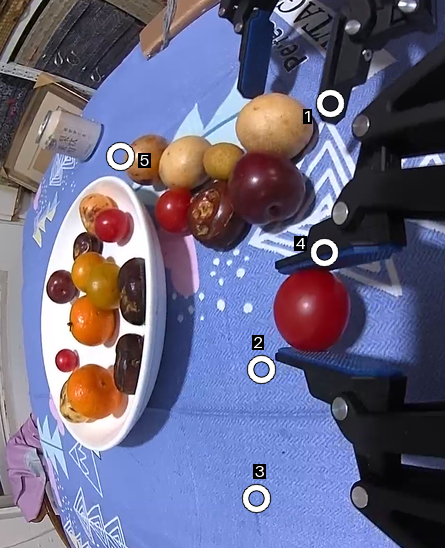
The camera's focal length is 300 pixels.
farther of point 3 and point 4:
point 3
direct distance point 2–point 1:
141 mm
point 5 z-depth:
315 mm
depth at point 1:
110 mm
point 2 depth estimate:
156 mm
